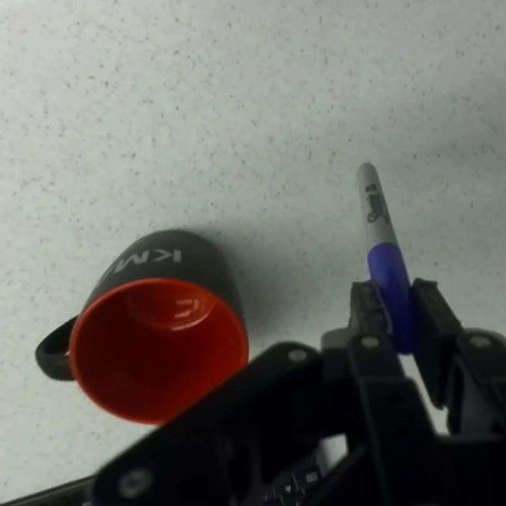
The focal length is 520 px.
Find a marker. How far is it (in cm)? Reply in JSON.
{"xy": [388, 269], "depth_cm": 17.9}
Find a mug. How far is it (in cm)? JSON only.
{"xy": [150, 346], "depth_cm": 32.7}
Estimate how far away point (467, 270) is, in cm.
37.7
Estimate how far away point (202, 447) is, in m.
0.092
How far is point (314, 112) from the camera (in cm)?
31.5
